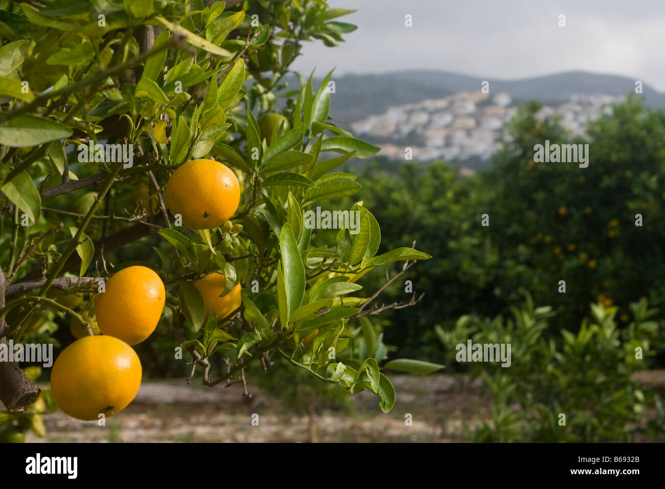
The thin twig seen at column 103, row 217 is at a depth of 0.848 m.
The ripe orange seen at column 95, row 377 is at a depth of 0.714 m.
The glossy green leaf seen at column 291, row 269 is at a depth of 0.784 m.
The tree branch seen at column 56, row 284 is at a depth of 0.824 m.
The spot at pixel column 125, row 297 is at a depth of 0.756 m.
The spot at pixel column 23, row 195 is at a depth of 0.688 m.
